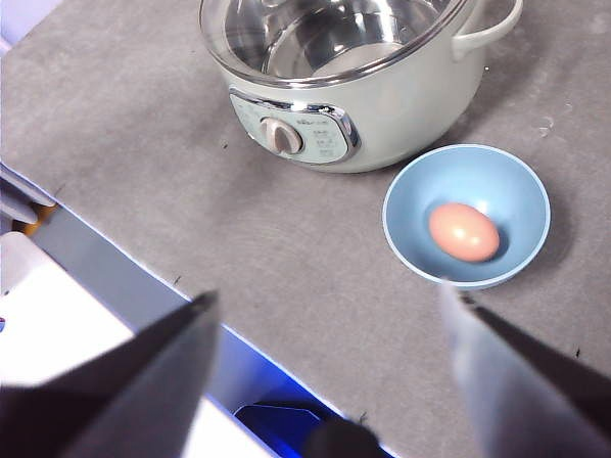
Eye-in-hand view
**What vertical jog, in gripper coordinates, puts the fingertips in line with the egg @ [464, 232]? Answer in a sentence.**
It's 7.2 cm down in the gripper's frame.

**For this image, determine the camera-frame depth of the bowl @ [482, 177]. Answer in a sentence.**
That's 38.2 cm.

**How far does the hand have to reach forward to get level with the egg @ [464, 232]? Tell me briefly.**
Still 21.2 cm.

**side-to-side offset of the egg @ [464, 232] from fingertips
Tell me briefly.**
Best guess: 10.1 cm right.

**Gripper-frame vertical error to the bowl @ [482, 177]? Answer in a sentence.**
Move 4.0 cm down.

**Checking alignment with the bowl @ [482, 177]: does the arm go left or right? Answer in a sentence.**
I'd say right.

